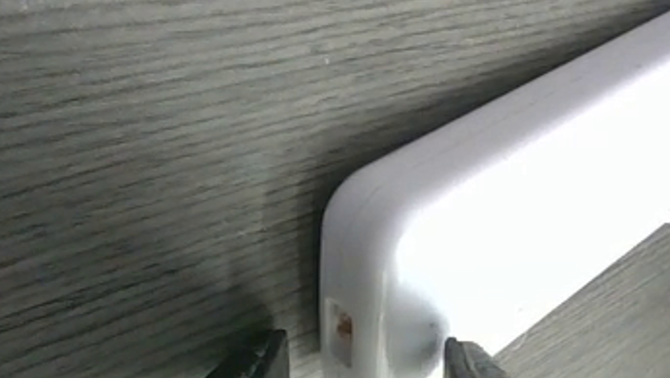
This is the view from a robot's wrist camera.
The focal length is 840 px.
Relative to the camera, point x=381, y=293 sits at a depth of 132 millimetres.
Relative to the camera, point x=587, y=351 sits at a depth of 266 millimetres.
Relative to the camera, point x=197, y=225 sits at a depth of 124 millimetres.
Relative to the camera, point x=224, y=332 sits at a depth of 140 millimetres.
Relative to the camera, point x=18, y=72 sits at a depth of 95 millimetres.
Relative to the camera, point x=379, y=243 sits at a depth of 129 millimetres.
